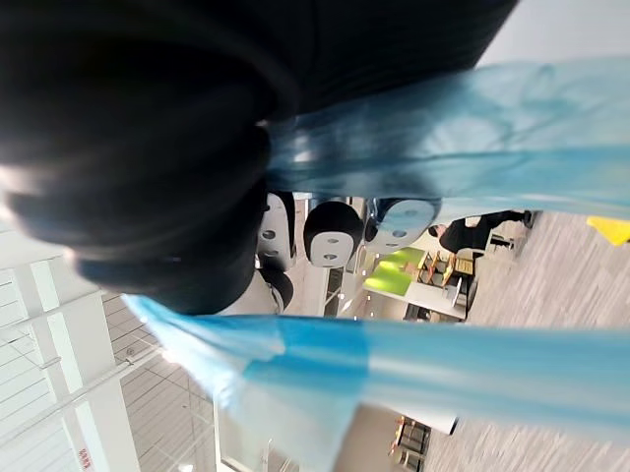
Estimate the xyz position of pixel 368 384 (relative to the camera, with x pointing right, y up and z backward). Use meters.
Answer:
(0.014, -0.030, -0.065)

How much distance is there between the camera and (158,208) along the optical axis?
0.050m

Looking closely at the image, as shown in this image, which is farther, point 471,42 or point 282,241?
point 282,241

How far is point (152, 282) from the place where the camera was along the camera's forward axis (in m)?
0.065

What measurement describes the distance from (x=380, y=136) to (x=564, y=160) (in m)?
0.038

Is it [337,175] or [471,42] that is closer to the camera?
[471,42]

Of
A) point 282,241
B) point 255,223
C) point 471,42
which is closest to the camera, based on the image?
point 471,42

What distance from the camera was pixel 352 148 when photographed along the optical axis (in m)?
0.072

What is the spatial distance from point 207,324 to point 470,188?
0.247ft

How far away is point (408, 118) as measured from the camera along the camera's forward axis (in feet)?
0.208

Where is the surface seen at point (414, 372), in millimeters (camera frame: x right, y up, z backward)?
(25, -28, -67)

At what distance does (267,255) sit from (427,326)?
0.057m

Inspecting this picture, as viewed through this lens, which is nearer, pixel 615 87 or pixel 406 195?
pixel 615 87

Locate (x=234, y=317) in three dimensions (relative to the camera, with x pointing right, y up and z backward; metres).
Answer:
(-0.019, -0.019, -0.080)

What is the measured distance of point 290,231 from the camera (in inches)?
3.93

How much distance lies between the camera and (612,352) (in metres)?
0.062

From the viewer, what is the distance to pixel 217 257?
6.4cm

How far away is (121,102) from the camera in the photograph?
41mm

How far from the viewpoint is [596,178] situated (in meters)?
0.063

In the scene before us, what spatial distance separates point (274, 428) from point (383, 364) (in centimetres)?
3.2

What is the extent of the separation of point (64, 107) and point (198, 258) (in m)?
0.033

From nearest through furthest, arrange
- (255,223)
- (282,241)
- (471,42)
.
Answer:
1. (471,42)
2. (255,223)
3. (282,241)

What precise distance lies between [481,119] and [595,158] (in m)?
0.025
